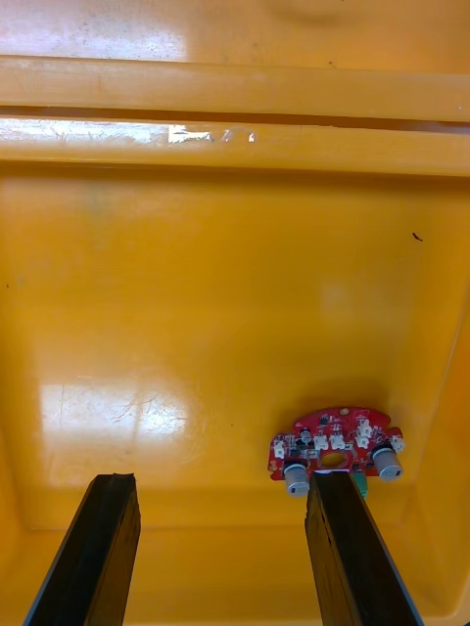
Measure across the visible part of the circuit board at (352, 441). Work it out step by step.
Actual size ~ 9.1 cm
Edges: (270, 445), (402, 439)
Size in pixels = sqrt((402 - 270)**2 + (445 - 439)**2) = 132 px
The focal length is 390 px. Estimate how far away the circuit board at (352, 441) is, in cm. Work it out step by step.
Distance = focal length * actual size / size in pixels = 390 * 9.1 / 132 = 26.9 cm
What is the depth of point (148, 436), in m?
0.264
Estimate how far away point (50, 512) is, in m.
0.286
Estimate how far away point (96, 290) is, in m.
0.224
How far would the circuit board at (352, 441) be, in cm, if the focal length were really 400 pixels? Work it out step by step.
Distance = focal length * actual size / size in pixels = 400 * 9.1 / 132 = 27.6 cm
